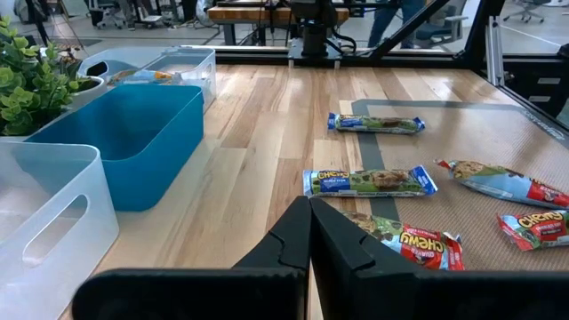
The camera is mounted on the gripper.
### Compute the offset of the green granola bar wrapper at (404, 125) from the fingertips (where they meet when closed) in the camera frame, x right, y up, z forward, in inches.
(6.3, 2.9, 12.1)

